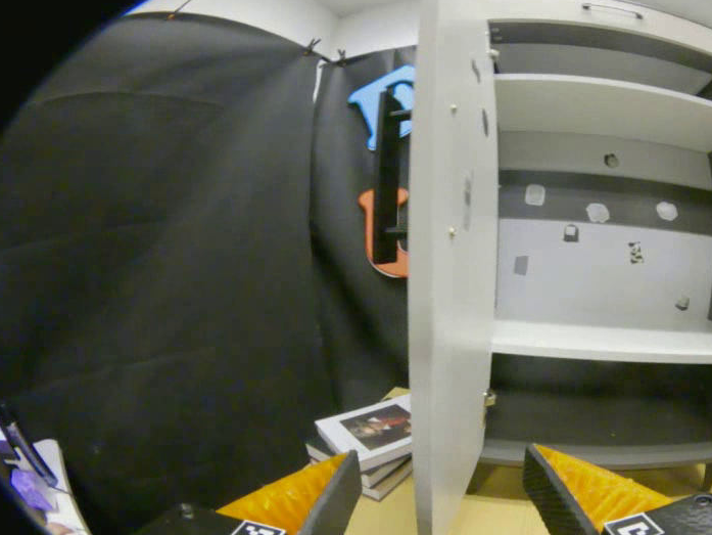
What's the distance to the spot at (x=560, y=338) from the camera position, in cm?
36.4
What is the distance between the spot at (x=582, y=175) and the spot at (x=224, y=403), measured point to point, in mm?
1062
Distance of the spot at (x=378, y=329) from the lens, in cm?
95.6
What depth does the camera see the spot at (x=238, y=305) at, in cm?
82.7
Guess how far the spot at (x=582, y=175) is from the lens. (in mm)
515
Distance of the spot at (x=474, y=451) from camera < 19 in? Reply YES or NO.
YES
